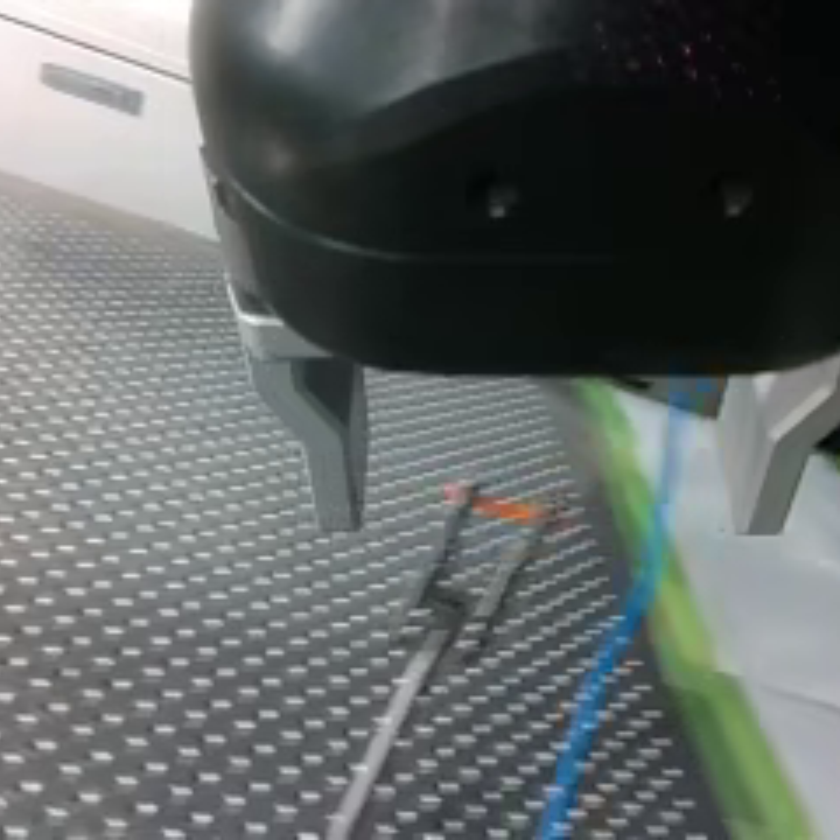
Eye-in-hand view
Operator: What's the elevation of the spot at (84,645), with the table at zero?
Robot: 0.0 centimeters.
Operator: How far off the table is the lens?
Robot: 30.4 centimeters.
